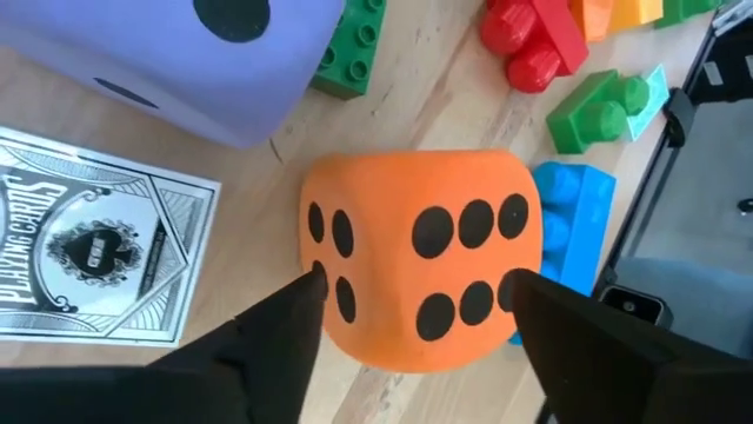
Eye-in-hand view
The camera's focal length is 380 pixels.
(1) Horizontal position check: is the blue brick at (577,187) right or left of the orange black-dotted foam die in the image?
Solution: Right.
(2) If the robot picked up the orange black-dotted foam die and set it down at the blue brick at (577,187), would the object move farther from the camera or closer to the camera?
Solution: Farther.
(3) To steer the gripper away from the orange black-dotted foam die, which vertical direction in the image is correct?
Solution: Down.
